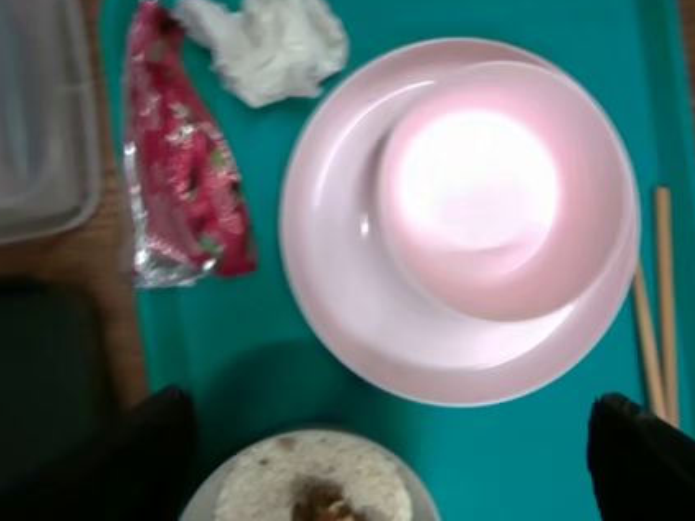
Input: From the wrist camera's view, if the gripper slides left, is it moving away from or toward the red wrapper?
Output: Toward.
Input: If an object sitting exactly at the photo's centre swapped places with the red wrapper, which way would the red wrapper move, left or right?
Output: Right.
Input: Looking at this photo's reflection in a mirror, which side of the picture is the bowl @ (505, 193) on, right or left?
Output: Left.
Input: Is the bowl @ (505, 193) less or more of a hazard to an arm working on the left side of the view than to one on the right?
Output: Less.
